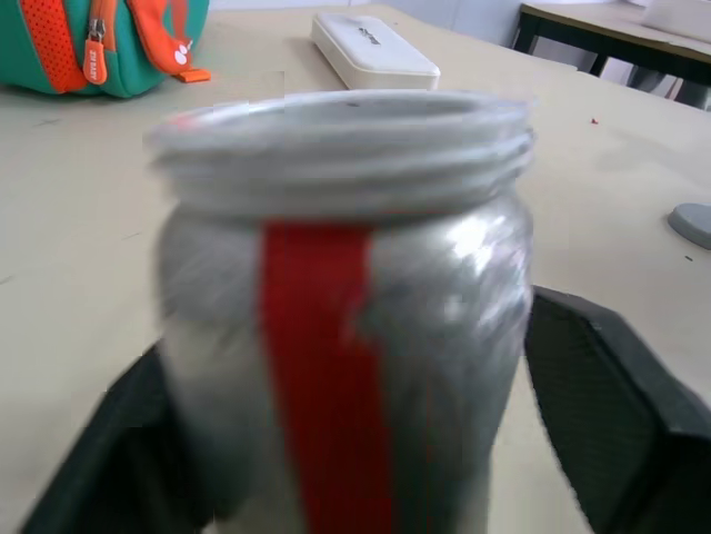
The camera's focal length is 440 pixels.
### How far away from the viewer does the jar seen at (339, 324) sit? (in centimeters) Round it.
Approx. 7 cm

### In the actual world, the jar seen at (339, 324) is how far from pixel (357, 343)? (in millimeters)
Approx. 4 mm

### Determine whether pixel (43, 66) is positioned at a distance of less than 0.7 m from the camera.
Yes

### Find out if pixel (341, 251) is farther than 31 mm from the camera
Yes

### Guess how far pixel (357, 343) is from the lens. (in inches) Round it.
Approx. 3 in

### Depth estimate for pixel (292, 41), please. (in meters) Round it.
Approx. 0.53 m

